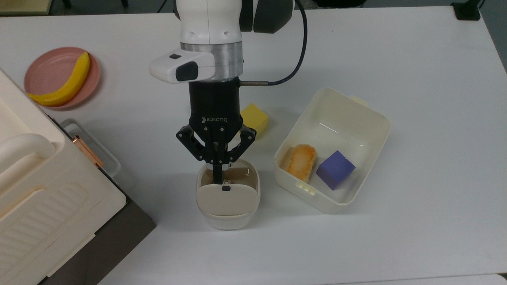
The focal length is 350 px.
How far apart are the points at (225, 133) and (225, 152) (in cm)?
3.4
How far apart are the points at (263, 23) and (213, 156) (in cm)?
22.2
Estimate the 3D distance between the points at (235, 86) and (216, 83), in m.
0.039
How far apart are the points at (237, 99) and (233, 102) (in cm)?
0.9
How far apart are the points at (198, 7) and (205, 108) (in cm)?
13.6
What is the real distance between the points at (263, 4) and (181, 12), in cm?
12.9
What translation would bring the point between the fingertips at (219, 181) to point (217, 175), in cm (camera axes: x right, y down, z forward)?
-0.1, -1.2, -1.2
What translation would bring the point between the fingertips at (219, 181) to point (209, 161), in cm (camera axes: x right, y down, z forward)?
-1.3, -3.5, -2.7
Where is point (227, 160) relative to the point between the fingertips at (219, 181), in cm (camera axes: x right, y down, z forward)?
1.5, -3.8, -2.6
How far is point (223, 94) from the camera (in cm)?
50.1
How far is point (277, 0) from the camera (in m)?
0.524
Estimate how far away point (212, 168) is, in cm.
57.6
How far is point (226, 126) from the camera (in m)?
0.540
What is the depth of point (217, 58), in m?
0.472
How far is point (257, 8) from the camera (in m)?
0.529
